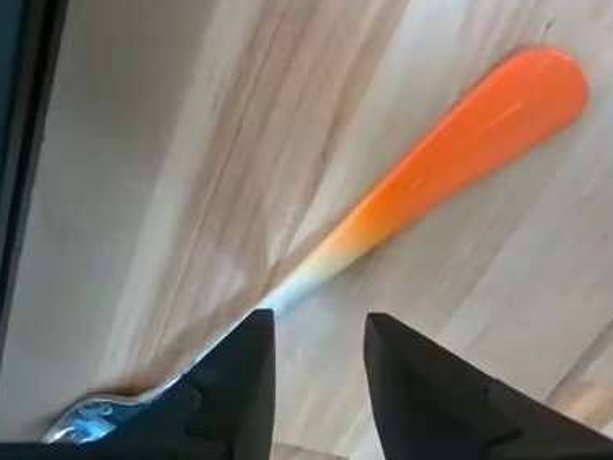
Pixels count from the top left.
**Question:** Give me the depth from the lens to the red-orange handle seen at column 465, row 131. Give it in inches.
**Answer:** 3.9 inches

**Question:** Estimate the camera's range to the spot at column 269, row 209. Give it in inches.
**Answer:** 4.2 inches

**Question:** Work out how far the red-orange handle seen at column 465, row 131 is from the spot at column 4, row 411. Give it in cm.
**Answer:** 12.7 centimeters

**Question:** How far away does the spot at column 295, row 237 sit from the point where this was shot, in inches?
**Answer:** 4.3 inches

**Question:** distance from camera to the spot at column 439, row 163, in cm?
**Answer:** 10.3 centimeters

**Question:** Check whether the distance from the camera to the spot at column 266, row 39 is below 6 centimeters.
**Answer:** No

